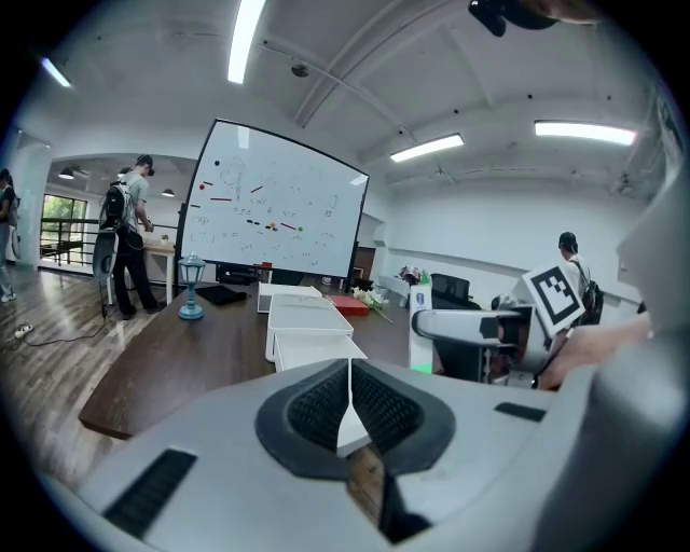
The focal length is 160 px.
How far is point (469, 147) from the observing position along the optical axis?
1.896m

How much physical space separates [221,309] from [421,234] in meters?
3.747

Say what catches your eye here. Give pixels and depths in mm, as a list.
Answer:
- package [421,299]: 159 mm
- container [308,322]: 378 mm

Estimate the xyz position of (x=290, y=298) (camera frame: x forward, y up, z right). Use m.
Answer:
(0.516, -0.071, -0.185)

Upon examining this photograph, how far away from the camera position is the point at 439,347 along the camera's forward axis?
141 mm

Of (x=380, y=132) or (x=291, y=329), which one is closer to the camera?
(x=291, y=329)

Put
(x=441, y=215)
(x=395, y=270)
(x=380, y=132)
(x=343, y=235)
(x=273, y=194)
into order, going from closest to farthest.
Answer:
1. (x=273, y=194)
2. (x=343, y=235)
3. (x=380, y=132)
4. (x=441, y=215)
5. (x=395, y=270)

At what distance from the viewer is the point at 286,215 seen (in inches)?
38.98

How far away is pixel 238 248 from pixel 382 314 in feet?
3.013

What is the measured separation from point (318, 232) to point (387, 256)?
10.905 feet

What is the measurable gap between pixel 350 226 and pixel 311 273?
480 millimetres

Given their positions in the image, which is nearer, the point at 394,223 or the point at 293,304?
the point at 293,304

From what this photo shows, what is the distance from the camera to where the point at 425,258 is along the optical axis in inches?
131.37

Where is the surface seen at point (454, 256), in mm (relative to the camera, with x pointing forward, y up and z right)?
(2777, 396, 2063)

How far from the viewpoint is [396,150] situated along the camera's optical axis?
261.5cm

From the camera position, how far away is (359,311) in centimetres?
74.8

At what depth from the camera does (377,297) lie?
0.923 metres

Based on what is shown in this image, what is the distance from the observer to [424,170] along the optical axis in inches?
115.27
